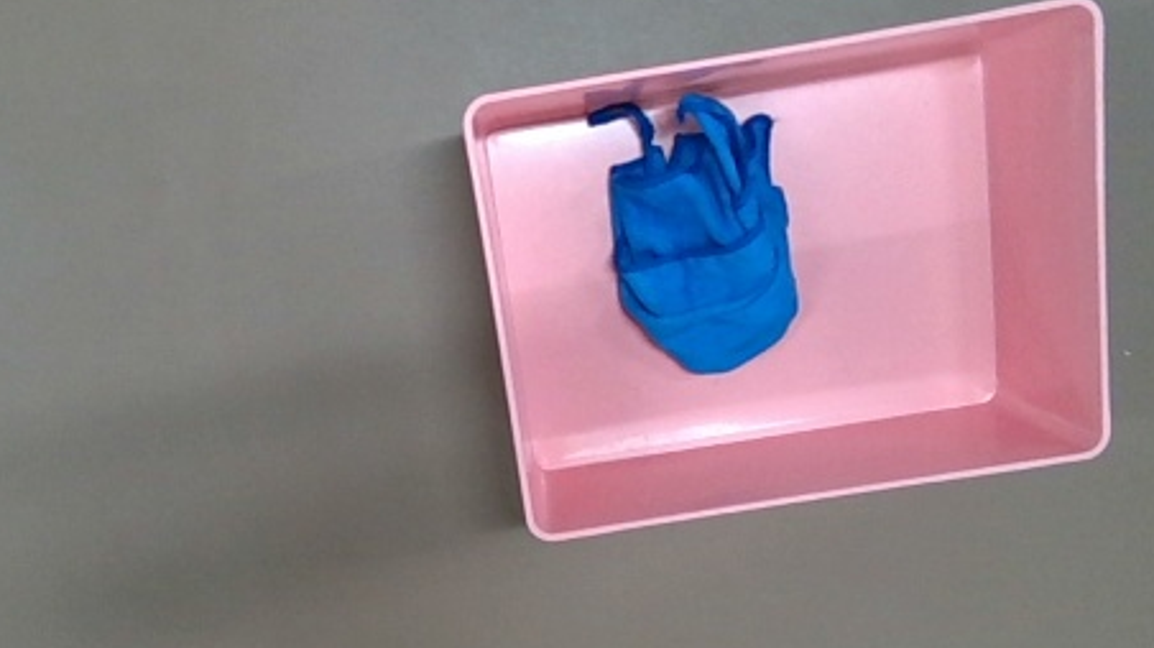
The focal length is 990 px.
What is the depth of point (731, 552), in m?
0.654
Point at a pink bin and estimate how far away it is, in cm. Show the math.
Pixel: (938, 169)
Opposite edges: (497, 321), (1102, 224)
Span in pixels = √((1102 - 497)² + (321 - 224)²) = 613 px
True span ≈ 33.2 cm
Depth = focal length · true span / span in pixels = 990 · 33.2 / 613 = 53.6 cm
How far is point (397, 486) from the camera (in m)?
0.646
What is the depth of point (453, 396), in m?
0.631
